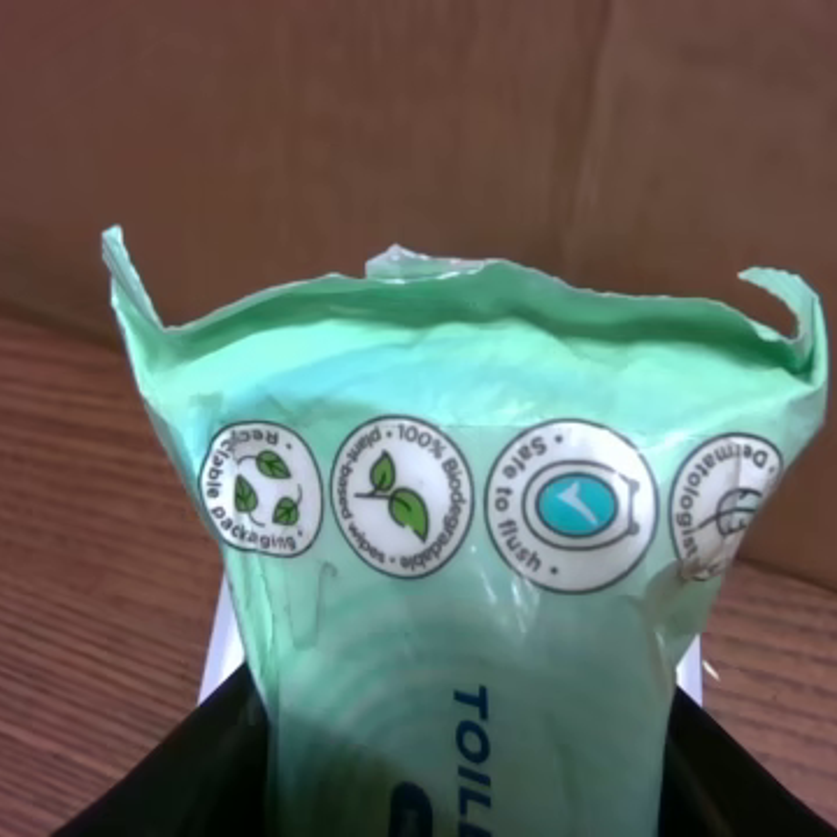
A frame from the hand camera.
Prompt: In the camera's picture, would you move the gripper up or down to point at the teal packet located at (482, 445)?
Response: up

